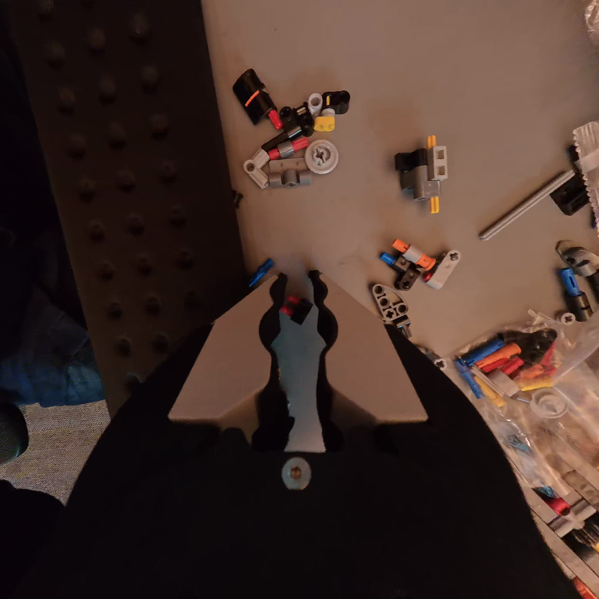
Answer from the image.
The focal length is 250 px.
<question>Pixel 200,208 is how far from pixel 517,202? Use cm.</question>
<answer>18 cm</answer>
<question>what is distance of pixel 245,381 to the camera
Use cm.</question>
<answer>7 cm</answer>
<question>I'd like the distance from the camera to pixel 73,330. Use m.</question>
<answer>0.25 m</answer>
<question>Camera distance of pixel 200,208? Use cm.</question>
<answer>13 cm</answer>
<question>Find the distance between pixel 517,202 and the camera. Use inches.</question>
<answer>6 in</answer>
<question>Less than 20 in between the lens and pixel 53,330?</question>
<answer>Yes</answer>
